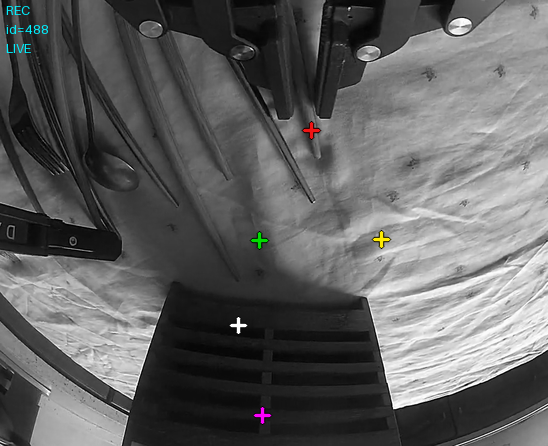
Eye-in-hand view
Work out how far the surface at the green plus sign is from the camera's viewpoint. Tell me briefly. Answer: Roughly 169 mm from the viewpoint.
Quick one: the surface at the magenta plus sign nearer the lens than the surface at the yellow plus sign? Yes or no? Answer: yes
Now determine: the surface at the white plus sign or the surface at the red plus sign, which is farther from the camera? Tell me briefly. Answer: The farther one is the surface at the white plus sign.
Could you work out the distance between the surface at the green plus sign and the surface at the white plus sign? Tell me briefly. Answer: Roughly 60 mm.
